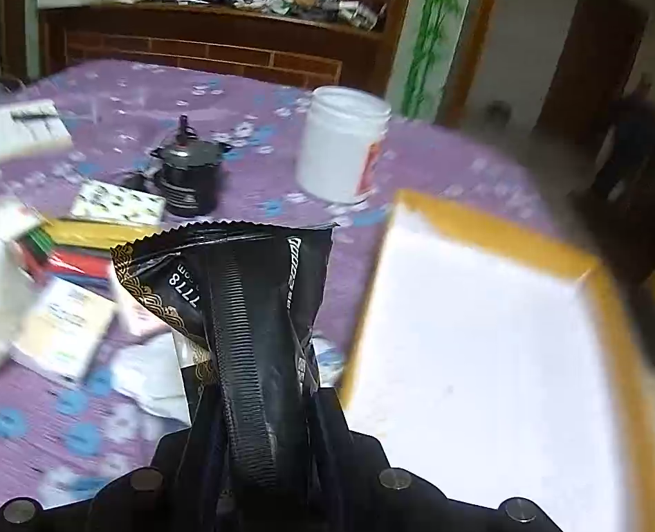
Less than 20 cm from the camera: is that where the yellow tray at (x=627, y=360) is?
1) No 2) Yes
1
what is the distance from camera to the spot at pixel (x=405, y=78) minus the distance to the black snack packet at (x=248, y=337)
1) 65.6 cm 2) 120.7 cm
2
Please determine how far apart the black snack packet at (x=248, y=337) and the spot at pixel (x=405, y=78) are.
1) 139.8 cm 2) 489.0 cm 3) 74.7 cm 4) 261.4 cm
1
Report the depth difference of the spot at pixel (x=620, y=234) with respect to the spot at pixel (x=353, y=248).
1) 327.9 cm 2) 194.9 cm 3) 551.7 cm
2
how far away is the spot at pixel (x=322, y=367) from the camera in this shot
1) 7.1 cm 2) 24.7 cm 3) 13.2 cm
2
